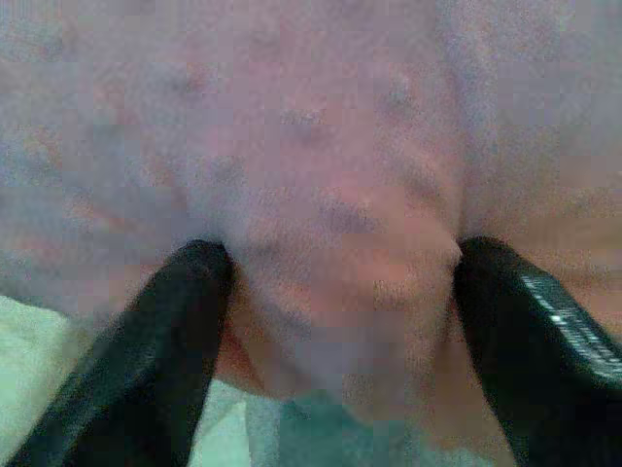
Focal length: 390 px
Taking depth into account, what's the distance between pixel [476, 75] and pixel [340, 189]? Use a full sentence. Answer: Going straight from pixel [476, 75] to pixel [340, 189] covers 0.036 m.
Taking depth into account, what's the distance between pixel [439, 105] and pixel [458, 165]? Use a full sentence. Answer: Going straight from pixel [439, 105] to pixel [458, 165] covers 0.014 m.
Taking depth into account, what's the distance between pixel [142, 343] and pixel [450, 117]? Use a full sentence. Answer: Going straight from pixel [142, 343] to pixel [450, 117] covers 0.072 m.
Distance of pixel [340, 189] from camera < 0.2 m? Answer: yes
Along the viewing direction, how far away is pixel [476, 75]? Use a full sentence. Answer: From the lens, pixel [476, 75] is about 0.079 m away.
Estimate the camera's range to pixel [439, 105]. Use a full sentence. Answer: Seen from the camera, pixel [439, 105] lies at a depth of 0.081 m.
How much distance separates the camera from pixel [450, 117]? Use a full sentence. Answer: The range from the camera to pixel [450, 117] is 0.082 m.
Would you say pixel [142, 343] or pixel [458, 165] is farther from the camera? Use a full sentence. Answer: Out of pixel [142, 343] and pixel [458, 165], the one further from the camera is pixel [458, 165].
